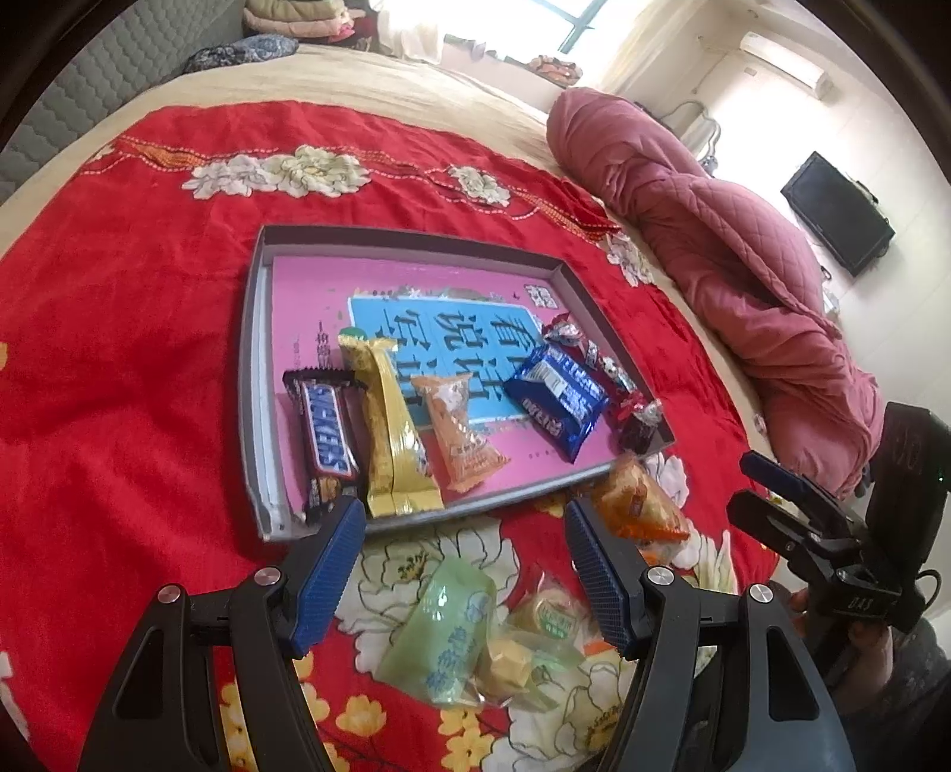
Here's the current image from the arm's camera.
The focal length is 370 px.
How wide is the blue packet located at column 556, row 401, so I know how far to open the claw?
a: 1.9 inches
b: 2.7 inches
c: 1.0 inches
d: 1.4 inches
Answer: b
Which is closest to the camera between the blue packet located at column 556, row 401 and the green packet located at column 449, row 633?
a: the green packet
b: the blue packet
Answer: a
How far into the scene is the grey tray, counting from the camera?
a: 6.9 inches
b: 10.8 inches
Answer: a
Say the depth of the yellow bar.
a: 6.7 inches
b: 3.1 inches
Answer: a
What is the distance between the camera and the orange packet located at column 458, row 431?
a: 7.8 inches
b: 17.0 inches
c: 1.6 inches
d: 3.6 inches
Answer: a
